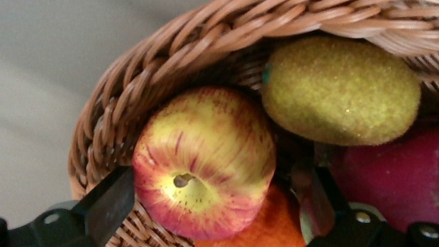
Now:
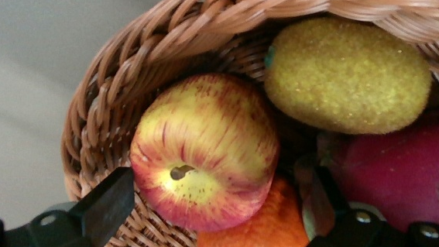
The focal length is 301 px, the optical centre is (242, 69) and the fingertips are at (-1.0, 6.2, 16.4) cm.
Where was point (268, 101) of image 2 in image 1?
[266, 116]
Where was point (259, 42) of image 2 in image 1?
[256, 56]
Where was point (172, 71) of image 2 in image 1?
[173, 87]
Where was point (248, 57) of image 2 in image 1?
[245, 71]
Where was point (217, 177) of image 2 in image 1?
[219, 192]
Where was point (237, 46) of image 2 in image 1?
[235, 61]
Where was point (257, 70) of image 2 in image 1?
[255, 83]
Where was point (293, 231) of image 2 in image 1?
[279, 235]
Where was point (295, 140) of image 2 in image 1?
[293, 150]
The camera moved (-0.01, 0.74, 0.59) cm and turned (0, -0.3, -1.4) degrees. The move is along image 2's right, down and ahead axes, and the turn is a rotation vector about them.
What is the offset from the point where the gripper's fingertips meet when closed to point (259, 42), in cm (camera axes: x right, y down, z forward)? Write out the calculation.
Match in image 1: (256, 56)
Lens distortion: small
With the camera's turn undone = (256, 56) rotated by (0, 0.3, 1.4) degrees = (258, 56)
Shift in y = 56 - 42 = 14 px
Pixels from centre = 56 - 69 = -13 px
Depth = (focal length * move down - pixels from centre * move ahead) / shift = (301 * 0.74 - (-13) * 0.59) / 14 = (222.74 - (-7.67)) / 14 = 230.41 / 14 = 16.5 cm
Right of the camera = (x - centre x) * depth / focal length = (259 - 242) * 16.5 / 301 = 0.9 cm
Down from the camera = (y - centre y) * depth / focal length = (42 - 69) * 16.5 / 301 = -1.5 cm
Offset = (right, down, depth) - fingertips = (0.9, -1.5, 16.5) - (-1.0, 6.2, 16.4) = (1.9, -7.7, 0.1) cm
If I closed now, would that point be between the fingertips? no
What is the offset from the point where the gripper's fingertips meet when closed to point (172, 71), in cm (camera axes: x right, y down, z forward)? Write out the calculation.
Match in image 1: (173, 87)
Lens distortion: small
With the camera's turn undone = (173, 87) rotated by (0, 0.3, 1.4) degrees = (174, 85)
Shift in y = 85 - 71 = 14 px
Pixels from centre = 85 - 69 = 16 px
Depth = (focal length * move down - pixels from centre * move ahead) / shift = (301 * 0.74 - 16 * 0.59) / 14 = (222.74 - 9.44) / 14 = 213.3 / 14 = 15.2 cm
Right of the camera = (x - centre x) * depth / focal length = (172 - 242) * 15.2 / 301 = -3.5 cm
Down from the camera = (y - centre y) * depth / focal length = (71 - 69) * 15.2 / 301 = 0.1 cm
Offset = (right, down, depth) - fingertips = (-3.5, 0.1, 15.2) - (-1.0, 6.2, 16.4) = (-2.5, -6.1, -1.2) cm
If I closed now, would that point be between the fingertips? no
